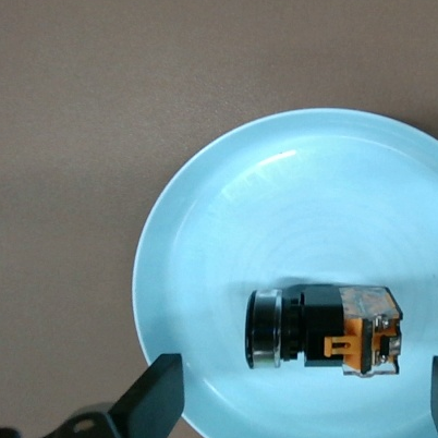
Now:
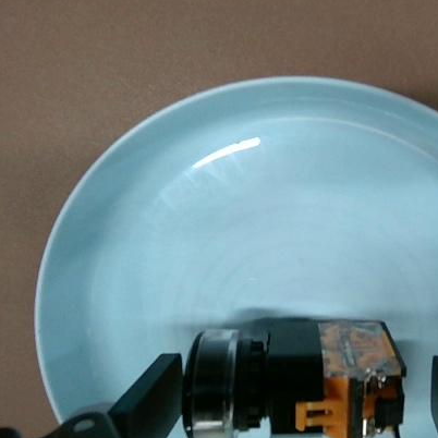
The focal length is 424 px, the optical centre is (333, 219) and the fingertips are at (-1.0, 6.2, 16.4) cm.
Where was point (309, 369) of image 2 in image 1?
[333, 314]
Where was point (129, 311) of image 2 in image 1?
[196, 279]
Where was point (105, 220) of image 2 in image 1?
[182, 211]
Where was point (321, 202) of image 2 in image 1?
[342, 197]
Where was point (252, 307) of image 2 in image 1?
[289, 276]
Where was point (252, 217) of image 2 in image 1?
[290, 208]
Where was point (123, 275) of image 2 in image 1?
[193, 252]
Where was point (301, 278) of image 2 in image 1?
[325, 254]
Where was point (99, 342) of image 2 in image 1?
[173, 303]
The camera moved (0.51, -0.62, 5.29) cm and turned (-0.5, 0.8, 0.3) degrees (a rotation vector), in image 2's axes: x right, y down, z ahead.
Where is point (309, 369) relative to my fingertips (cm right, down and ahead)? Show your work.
Same point in image 1: (333, 314)
Lens distortion: small
With the camera's turn undone = (333, 314) rotated by (0.5, -0.8, -0.3) degrees = (328, 310)
Disparity in y = 310 − 369 = -59 px
Pixels from centre = 310 − 219 = 91 px
Depth = (focal length × move down − pixels from centre × move ahead) / disparity = (424 × (-0.62) − 91 × 5.29) / (-59) = (-262.88 − 481.39) / (-59) = -744.27 / (-59) = 12.6 cm
Right of the camera = (x − centre x) × depth / focal length = (309 − 333) × 12.6 / 424 = -0.7 cm
Down from the camera = (y − centre y) × depth / focal length = (369 − 219) × 12.6 / 424 = 4.5 cm
Offset = (right, down, depth) − fingertips = (-0.7, 4.5, 12.6) − (-1.0, 6.2, 16.4) = (0.3, -1.7, -3.8) cm
Between the fingers? no
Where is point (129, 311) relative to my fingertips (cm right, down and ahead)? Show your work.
Same point in image 1: (196, 279)
Lens distortion: small
With the camera's turn undone = (196, 279) rotated by (0.5, -0.8, -0.3) degrees = (190, 276)
Disparity in x = 190 − 129 = 61 px
Pixels from centre = 190 − 333 = -143 px
Depth = (focal length × move right − pixels from centre × move ahead) / disparity = (424 × 0.51 − (-143) × 5.29) / 61 = (216.24 − (-756.47)) / 61 = 972.71 / 61 = 15.9 cm
Right of the camera = (x − centre x) × depth / focal length = (129 − 333) × 15.9 / 424 = -7.6 cm
Down from the camera = (y − centre y) × depth / focal length = (311 − 219) × 15.9 / 424 = 3.4 cm
Offset = (right, down, depth) − fingertips = (-7.6, 3.4, 15.9) − (-1.0, 6.2, 16.4) = (-6.6, -2.8, -0.5) cm
Between the fingers? no
